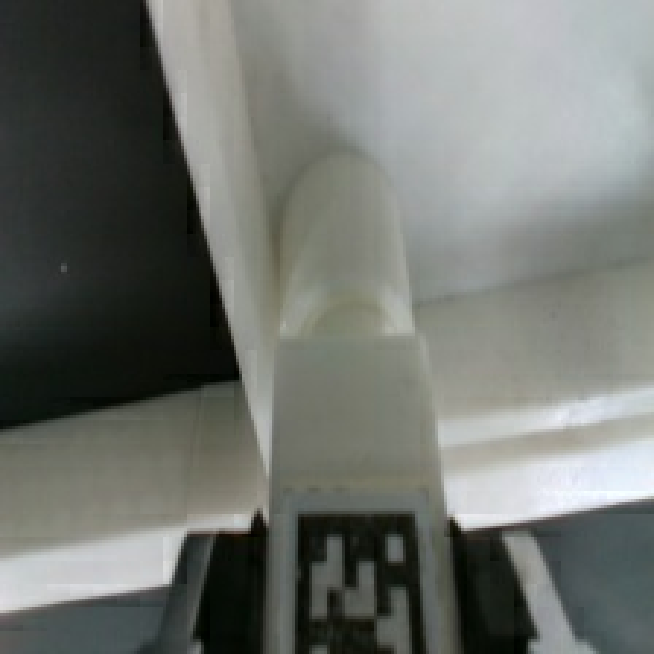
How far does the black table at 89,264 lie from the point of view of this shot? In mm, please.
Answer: 138
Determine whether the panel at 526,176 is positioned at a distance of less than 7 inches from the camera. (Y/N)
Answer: Y.
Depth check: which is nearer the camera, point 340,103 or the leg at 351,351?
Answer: leg at 351,351
